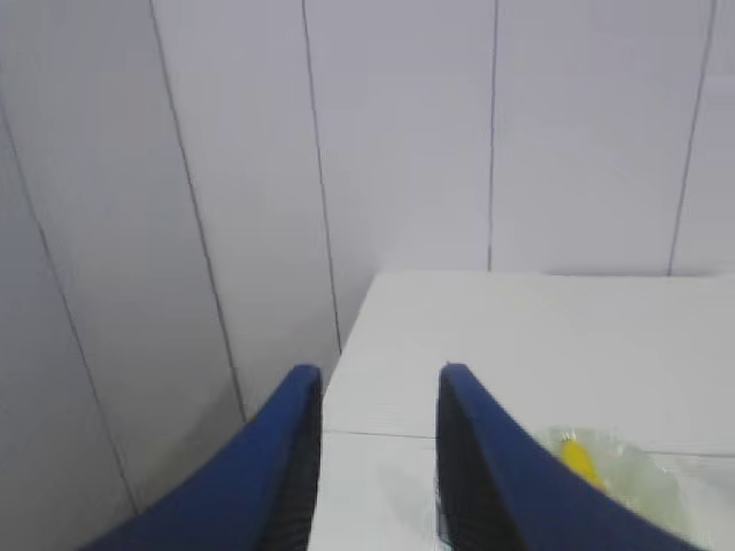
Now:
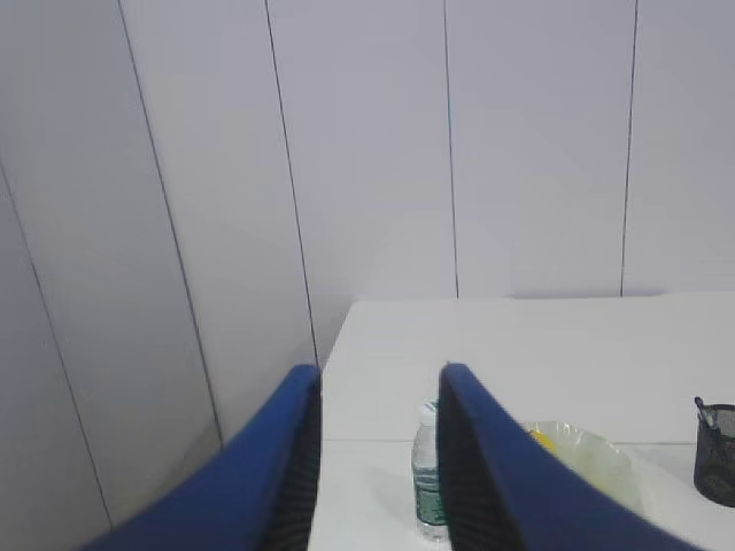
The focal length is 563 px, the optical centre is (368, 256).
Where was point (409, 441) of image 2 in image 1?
[427, 438]
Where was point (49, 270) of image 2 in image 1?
[58, 233]
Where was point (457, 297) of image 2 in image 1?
[489, 271]
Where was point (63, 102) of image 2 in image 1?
[68, 51]
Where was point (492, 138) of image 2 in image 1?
[537, 98]
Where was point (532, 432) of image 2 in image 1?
[568, 439]
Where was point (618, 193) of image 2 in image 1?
[676, 164]
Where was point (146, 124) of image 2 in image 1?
[160, 74]
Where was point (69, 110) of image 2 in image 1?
[75, 60]
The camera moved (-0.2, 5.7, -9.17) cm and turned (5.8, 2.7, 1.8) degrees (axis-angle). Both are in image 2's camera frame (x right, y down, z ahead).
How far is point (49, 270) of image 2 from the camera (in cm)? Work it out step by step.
Match in image 1: (58, 233)
Lens distortion: small
With the camera's turn undone = (58, 233) rotated by (-5.8, -2.7, -1.8) degrees = (22, 301)
Disparity in y = 301 - 270 = 31 px
Pixels from centre = 301 - 256 = 45 px
Depth = (focal length * move down - pixels from centre * move ahead) / disparity = (563 * 5.7 - 45 * (-9.17)) / 31 = (3209.1 - (-412.65)) / 31 = 3621.75 / 31 = 116.8 cm
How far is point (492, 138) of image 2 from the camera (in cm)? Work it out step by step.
Match in image 1: (537, 98)
Lens distortion: small
With the camera's turn undone = (537, 98) rotated by (-5.8, -2.7, -1.8) degrees = (501, 155)
Disparity in y = 155 - 138 = 17 px
Pixels from centre = 155 - 256 = -101 px
Depth = (focal length * move down - pixels from centre * move ahead) / disparity = (563 * 5.7 - (-101) * (-9.17)) / 17 = (3209.1 - 926.17) / 17 = 2282.93 / 17 = 134.3 cm
